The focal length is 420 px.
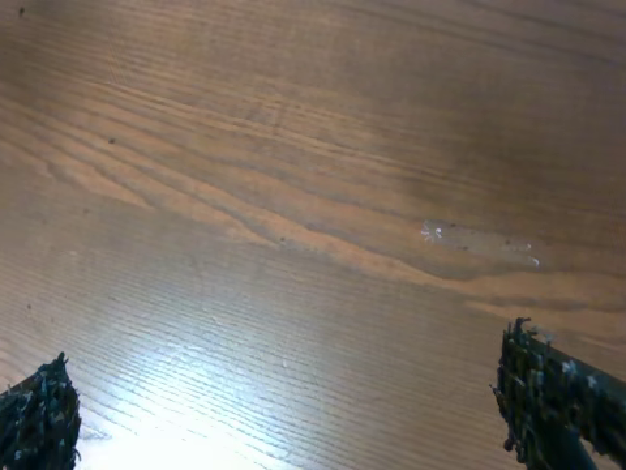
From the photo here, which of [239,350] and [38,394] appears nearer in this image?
[38,394]

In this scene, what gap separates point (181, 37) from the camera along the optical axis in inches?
13.40

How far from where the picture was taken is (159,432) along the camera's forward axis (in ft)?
1.021

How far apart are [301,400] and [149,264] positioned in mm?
156

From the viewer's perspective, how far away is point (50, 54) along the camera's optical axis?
0.344 metres

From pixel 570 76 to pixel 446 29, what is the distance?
3.75 inches

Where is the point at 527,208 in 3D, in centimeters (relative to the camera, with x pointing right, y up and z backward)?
(15.3, 1.9, -31.9)

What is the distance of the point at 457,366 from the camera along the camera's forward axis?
31.0 centimetres

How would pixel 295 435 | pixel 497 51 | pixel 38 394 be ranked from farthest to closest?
pixel 497 51, pixel 295 435, pixel 38 394

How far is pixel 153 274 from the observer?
323 mm

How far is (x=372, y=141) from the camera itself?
32.7 cm

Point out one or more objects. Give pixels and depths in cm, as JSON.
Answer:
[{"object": "small pale scuff", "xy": [477, 238], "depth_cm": 31.8}]

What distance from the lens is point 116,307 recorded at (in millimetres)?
321

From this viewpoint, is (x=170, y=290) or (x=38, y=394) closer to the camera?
(x=38, y=394)

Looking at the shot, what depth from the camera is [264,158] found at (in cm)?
32.8

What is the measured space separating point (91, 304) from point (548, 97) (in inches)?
15.02

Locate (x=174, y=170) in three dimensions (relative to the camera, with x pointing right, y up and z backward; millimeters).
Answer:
(-112, 52, -330)

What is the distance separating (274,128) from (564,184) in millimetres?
214
